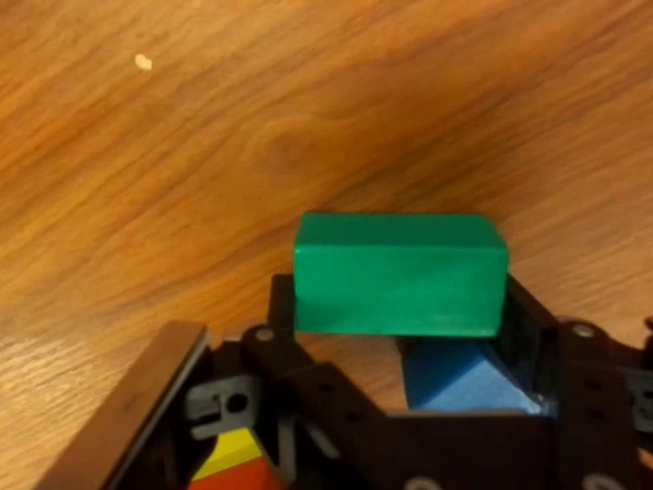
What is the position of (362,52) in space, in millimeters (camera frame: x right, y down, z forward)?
(11, -57, 149)

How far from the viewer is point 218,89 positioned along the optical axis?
155 mm

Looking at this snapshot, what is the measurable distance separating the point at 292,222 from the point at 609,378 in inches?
4.11

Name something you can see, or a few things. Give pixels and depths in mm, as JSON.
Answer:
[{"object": "green block", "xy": [399, 286], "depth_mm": 144}, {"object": "blue cube", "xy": [460, 384], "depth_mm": 152}]

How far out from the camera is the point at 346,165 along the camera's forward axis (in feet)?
0.533

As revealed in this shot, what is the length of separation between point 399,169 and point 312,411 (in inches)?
3.74

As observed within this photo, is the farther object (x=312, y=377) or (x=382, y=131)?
(x=382, y=131)

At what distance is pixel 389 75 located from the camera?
5.95 inches

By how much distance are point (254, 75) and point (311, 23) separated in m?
0.023

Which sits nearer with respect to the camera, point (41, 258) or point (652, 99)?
point (652, 99)

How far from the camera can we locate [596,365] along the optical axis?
0.337 ft

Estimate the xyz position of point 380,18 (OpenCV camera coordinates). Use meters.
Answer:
(0.016, -0.066, 0.145)

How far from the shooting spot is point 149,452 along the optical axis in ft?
0.291

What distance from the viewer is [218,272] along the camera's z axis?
0.180 m

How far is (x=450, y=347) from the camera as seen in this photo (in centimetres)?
16.5

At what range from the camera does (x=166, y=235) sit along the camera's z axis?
0.576 feet

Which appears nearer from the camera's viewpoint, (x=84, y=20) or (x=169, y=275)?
(x=84, y=20)

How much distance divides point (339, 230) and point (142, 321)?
0.090 m
